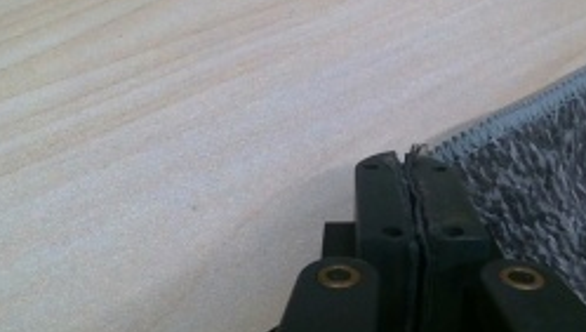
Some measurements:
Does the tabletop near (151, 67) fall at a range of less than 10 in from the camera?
Yes.
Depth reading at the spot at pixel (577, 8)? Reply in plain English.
Estimated at 5.2 in.
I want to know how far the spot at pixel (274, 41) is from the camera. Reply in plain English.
5.2 in or so.
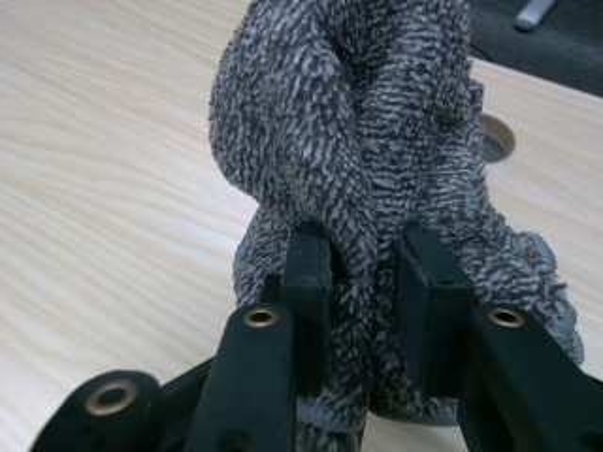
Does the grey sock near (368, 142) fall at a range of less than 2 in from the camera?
No.
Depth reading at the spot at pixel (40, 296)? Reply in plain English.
Estimated at 9.4 in.
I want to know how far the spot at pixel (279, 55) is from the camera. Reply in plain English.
3.4 in or so.
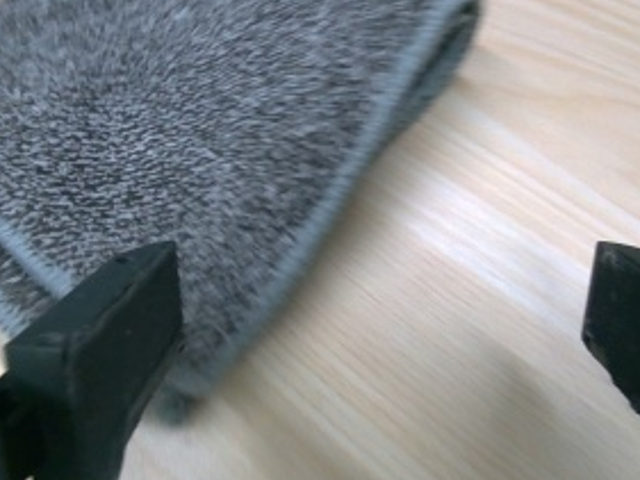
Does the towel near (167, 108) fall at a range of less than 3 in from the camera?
No.
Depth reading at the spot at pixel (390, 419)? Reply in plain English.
Estimated at 4.4 in.
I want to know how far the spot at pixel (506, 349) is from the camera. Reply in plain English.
4.6 in or so.
